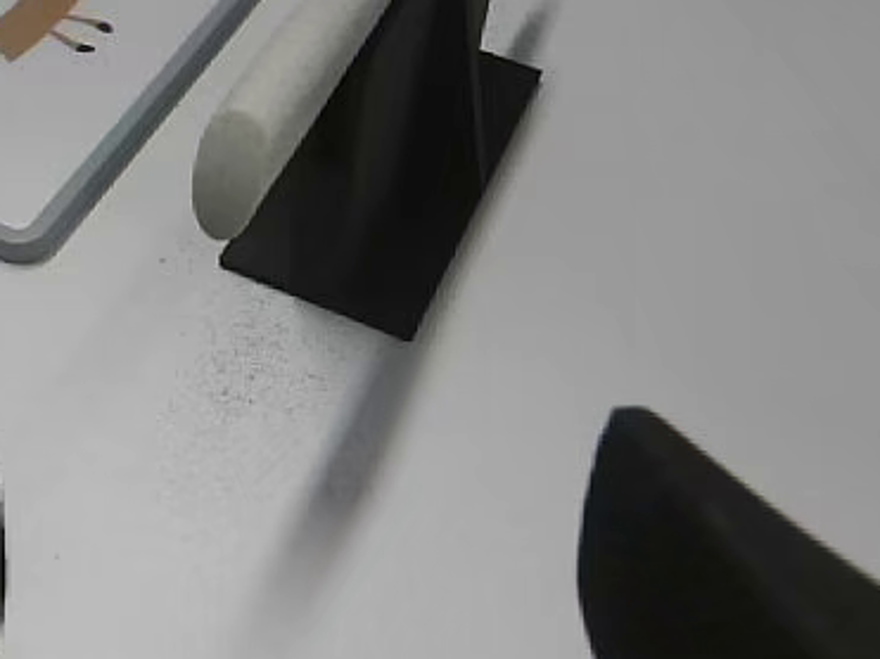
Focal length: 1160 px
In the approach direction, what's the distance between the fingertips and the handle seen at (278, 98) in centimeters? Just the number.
16.8
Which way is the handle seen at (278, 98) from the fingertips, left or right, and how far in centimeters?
0.2 to the left
